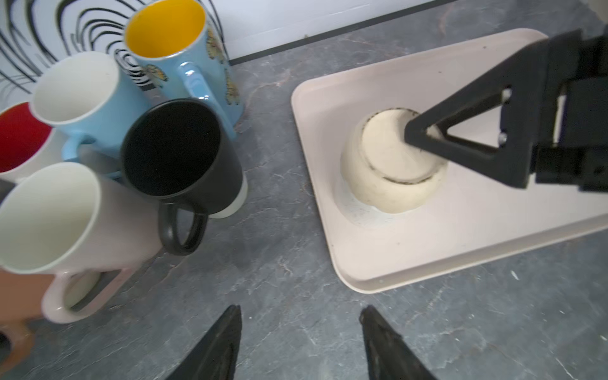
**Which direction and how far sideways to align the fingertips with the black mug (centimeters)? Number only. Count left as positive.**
+13.0

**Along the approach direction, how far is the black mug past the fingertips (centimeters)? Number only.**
13.2

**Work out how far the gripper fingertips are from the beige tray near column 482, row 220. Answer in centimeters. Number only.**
25.1

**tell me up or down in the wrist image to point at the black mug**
up

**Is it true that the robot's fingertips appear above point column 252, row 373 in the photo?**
yes

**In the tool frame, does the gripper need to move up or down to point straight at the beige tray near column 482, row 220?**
down

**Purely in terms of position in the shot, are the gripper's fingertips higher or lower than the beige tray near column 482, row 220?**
lower

